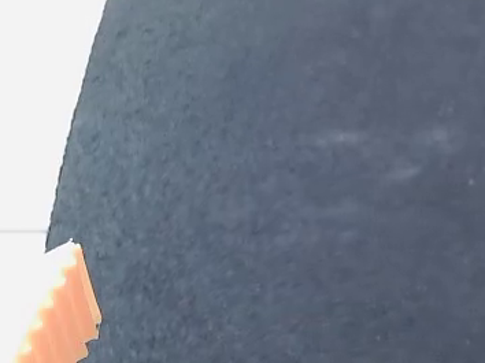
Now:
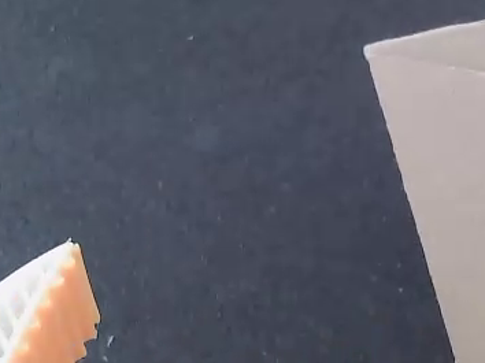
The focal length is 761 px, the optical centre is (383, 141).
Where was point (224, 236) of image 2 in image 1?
out of view
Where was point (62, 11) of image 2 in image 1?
out of view
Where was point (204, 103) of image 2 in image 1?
out of view
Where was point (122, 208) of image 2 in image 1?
out of view
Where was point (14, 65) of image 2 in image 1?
out of view
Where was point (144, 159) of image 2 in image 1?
out of view
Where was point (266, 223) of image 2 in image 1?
out of view
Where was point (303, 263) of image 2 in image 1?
out of view
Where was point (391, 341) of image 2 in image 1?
out of view
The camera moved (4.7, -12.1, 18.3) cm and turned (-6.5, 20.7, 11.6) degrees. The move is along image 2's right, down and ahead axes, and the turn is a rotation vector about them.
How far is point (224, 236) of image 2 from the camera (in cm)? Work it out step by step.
Match in image 1: out of view, so can't triangulate
Estimated depth ≈ 29.7 cm
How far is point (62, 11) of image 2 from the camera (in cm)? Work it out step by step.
Match in image 1: out of view, so can't triangulate
Estimated depth ≈ 34.1 cm
